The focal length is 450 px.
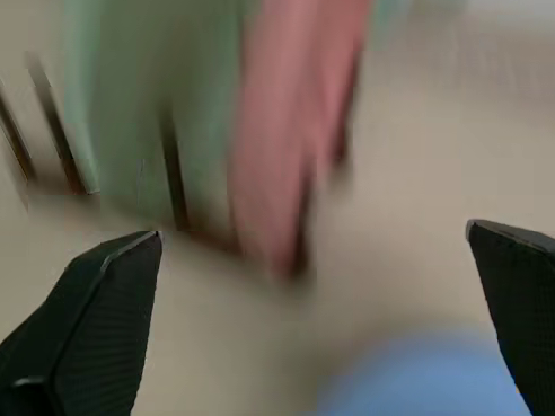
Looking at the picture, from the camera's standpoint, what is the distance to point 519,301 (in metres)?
0.081

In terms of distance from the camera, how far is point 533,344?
0.077 meters

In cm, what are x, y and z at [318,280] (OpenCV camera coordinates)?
(2.6, 4.5, 28.0)

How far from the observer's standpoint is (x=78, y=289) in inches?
2.66

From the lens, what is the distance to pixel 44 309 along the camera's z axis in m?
0.065

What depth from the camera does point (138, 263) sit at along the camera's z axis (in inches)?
3.38

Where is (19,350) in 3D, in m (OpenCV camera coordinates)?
(-0.035, 0.019, 0.059)

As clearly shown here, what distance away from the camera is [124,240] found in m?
0.089

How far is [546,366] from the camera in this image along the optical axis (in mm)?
74

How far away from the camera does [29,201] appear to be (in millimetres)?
303

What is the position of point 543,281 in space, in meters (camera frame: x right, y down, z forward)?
(0.045, 0.012, 0.074)

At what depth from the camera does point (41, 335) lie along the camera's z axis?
6.0 cm
